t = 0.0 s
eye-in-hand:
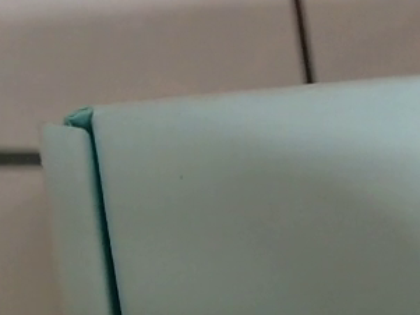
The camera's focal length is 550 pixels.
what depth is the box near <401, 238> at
Approximately 3.6 inches.
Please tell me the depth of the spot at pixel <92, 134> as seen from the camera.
Approximately 3.3 inches.
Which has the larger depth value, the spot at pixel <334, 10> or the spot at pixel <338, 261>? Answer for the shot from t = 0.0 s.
The spot at pixel <334, 10>.
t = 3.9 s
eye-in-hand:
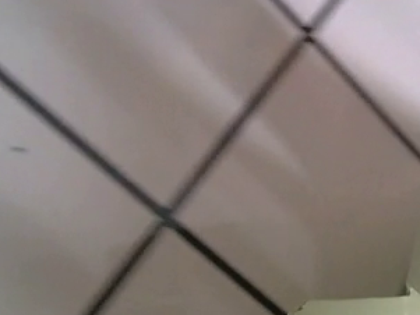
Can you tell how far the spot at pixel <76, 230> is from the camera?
Approximately 6.7 inches.
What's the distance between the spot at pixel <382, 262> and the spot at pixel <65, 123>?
Approximately 5.2 inches.
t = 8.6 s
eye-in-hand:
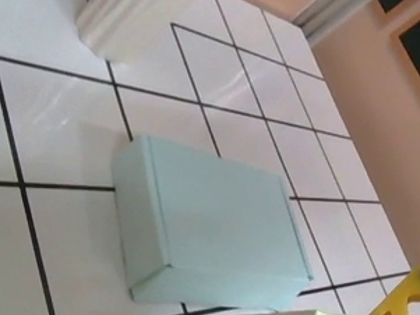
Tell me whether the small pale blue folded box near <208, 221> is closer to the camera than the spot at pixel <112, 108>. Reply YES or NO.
YES.
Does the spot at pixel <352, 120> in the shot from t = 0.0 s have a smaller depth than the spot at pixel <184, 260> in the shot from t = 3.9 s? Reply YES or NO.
YES.
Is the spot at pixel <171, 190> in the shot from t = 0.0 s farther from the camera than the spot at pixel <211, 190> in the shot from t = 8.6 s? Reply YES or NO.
NO.
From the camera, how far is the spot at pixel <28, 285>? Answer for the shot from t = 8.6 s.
Approximately 12.9 inches.
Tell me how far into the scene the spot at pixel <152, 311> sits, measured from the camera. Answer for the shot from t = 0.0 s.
Approximately 3.2 inches.
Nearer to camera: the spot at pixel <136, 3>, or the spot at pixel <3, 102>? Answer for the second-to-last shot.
The spot at pixel <3, 102>.
